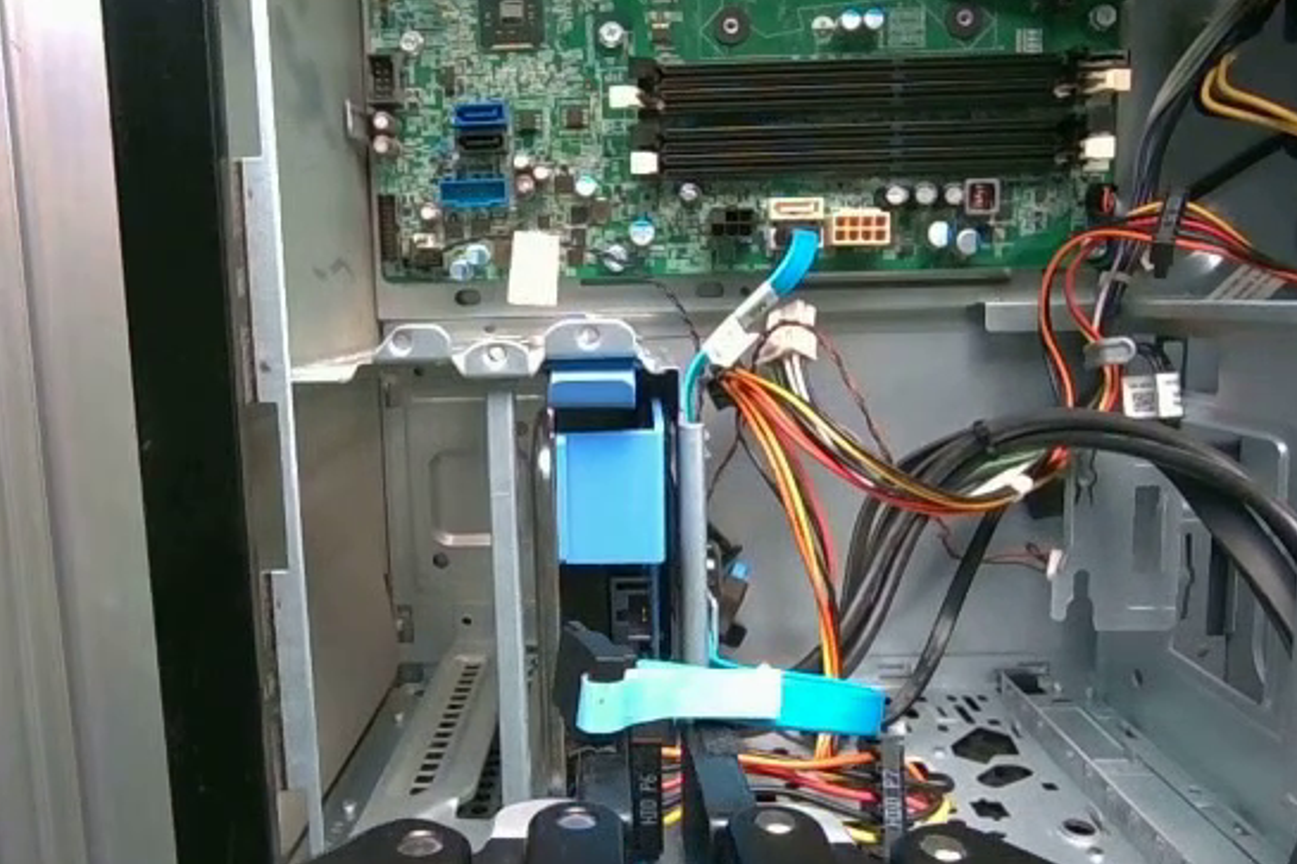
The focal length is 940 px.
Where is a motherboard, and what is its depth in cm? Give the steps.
Pixel: (667, 51)
Edges: (370, 55), (1117, 55)
Apparent size = 1117 − 370 = 747 px
True size ≈ 23.9 cm
Depth = focal length × true size / apparent size = 940 × 23.9 / 747 = 30.1 cm
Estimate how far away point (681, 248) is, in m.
0.318
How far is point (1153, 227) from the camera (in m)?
0.278
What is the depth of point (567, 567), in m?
0.191
